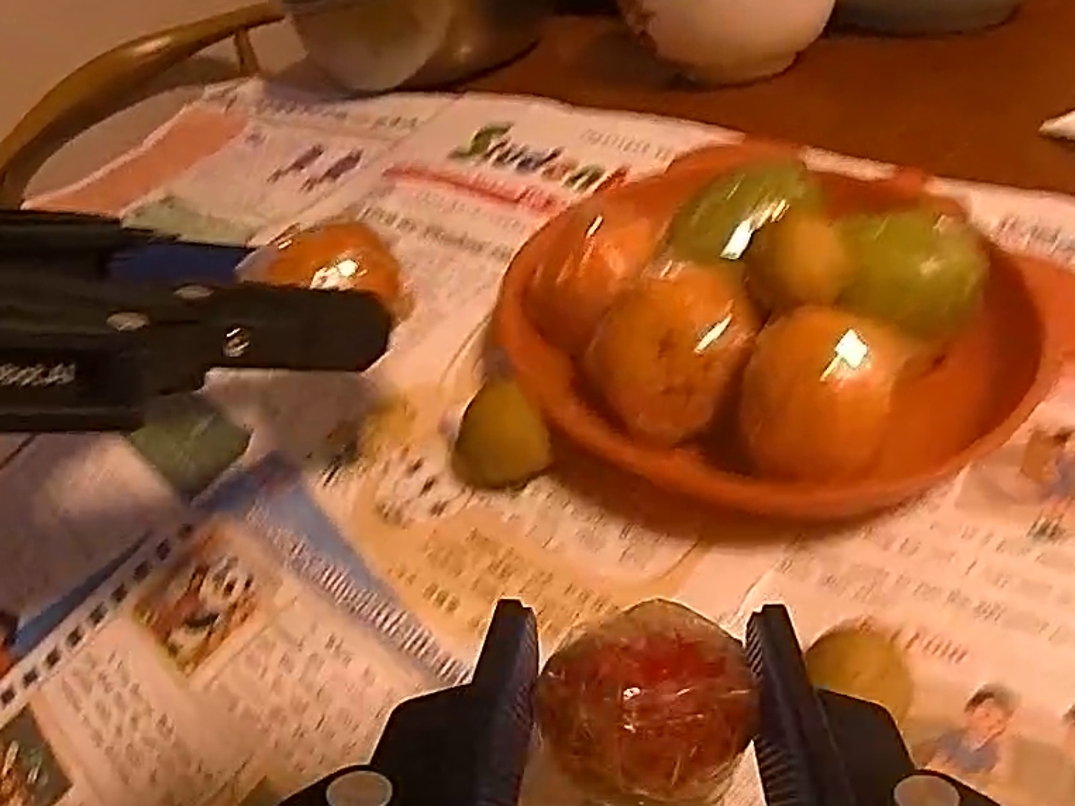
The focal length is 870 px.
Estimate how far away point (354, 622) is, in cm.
19.6
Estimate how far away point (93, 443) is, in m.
0.26
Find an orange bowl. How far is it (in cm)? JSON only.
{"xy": [1044, 319], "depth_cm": 20.1}
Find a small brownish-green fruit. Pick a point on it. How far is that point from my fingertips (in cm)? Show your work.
Where the fingertips would meet: at (648, 655), depth ~ 12.9 cm
Small brownish-green fruit: at (505, 445), depth ~ 20.9 cm
Ahead = object depth - fingertip depth = 20.9 - 12.9 = 8.0 cm
Right of the fingertips ~ -3.4 cm
Down from the fingertips ~ -3.0 cm
Distance = sqrt(ahead**2 + right**2 + down**2) = sqrt(8.0**2 + (-3.4)**2 + (-3.0)**2) = 9.2 cm
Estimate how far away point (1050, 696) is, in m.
0.16
